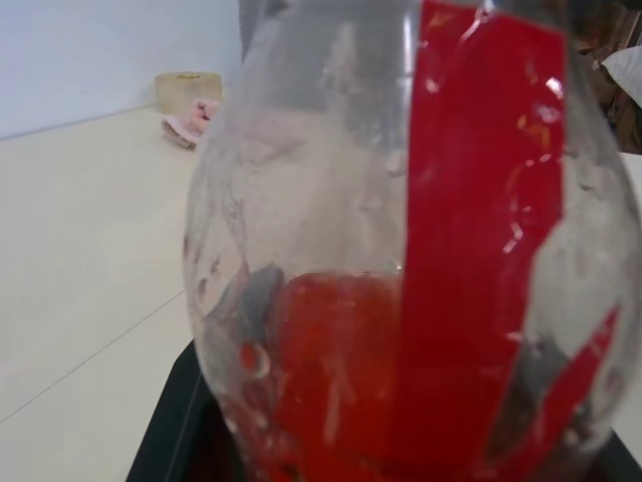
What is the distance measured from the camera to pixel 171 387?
0.07m

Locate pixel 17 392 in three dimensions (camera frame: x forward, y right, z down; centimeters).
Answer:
(19.3, -15.3, 7.5)

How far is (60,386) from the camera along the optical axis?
0.20m

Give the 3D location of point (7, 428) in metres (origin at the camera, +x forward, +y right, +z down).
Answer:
(0.177, -0.145, 0.085)

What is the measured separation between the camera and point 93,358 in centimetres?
21.2

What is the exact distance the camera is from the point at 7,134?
1.661 ft

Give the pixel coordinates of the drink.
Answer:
[331, 382]

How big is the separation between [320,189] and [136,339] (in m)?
0.14

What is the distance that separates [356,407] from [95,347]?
212 millimetres

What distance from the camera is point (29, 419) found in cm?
18.1

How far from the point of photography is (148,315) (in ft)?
0.79

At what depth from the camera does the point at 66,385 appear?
0.646ft

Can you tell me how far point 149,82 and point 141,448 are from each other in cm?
73.4

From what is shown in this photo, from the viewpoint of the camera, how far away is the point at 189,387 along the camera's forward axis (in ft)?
0.21
